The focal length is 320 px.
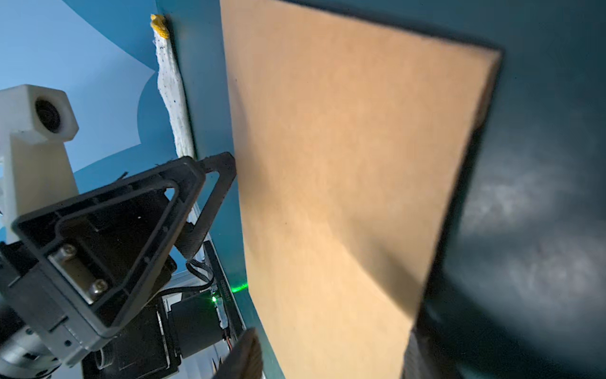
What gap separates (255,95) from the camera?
170 millimetres

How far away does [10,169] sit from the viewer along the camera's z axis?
0.597 feet

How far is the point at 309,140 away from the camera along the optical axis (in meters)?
0.127

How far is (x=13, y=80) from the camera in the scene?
0.501 metres

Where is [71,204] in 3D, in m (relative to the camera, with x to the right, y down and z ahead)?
(-0.110, 0.006, 0.163)

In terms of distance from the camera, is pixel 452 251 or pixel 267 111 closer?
pixel 452 251

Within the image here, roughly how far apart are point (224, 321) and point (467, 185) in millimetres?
408

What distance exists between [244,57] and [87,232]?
0.114 meters

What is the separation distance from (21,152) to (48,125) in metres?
0.021

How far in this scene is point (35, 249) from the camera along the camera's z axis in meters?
0.153

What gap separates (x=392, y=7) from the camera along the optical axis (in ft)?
0.247

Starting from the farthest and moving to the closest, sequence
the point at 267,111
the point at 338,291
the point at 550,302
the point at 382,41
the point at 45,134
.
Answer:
the point at 45,134 > the point at 267,111 > the point at 338,291 > the point at 382,41 > the point at 550,302

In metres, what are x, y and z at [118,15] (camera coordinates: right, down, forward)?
(-0.278, -0.246, 0.492)

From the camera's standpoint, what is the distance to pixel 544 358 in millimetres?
63

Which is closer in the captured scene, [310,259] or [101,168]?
[310,259]

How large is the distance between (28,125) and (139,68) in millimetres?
417

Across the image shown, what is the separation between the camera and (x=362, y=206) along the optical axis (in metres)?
0.106

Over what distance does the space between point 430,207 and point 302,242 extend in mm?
89

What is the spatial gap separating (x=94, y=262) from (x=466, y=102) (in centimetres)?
17.5

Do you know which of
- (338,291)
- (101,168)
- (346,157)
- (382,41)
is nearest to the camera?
(382,41)

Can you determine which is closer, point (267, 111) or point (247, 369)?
point (247, 369)

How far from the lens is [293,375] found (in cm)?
22.6

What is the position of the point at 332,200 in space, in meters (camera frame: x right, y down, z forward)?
(0.012, 0.003, 0.122)
